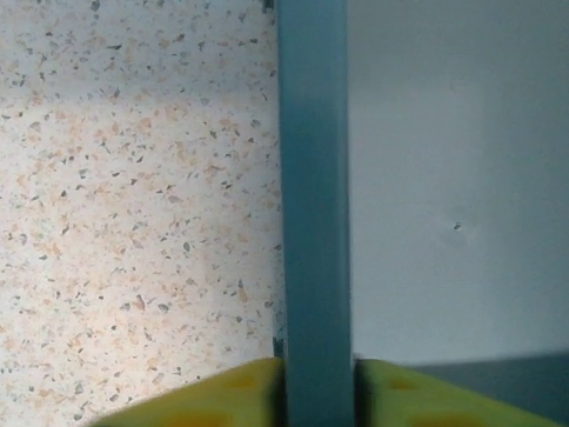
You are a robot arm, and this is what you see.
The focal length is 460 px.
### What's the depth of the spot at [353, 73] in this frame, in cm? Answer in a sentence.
The distance between the lens and the spot at [353, 73] is 17.4 cm.

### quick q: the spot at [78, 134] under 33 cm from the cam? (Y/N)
Y

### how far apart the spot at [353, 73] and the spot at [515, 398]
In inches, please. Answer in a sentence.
From the spot at [353, 73] to the spot at [515, 398] it is 6.0 in.

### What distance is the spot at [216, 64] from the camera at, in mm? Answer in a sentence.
Along the camera's viewing axis, the spot at [216, 64] is 177 mm out.

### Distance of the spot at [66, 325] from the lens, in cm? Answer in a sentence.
The spot at [66, 325] is at a depth of 18.4 cm.

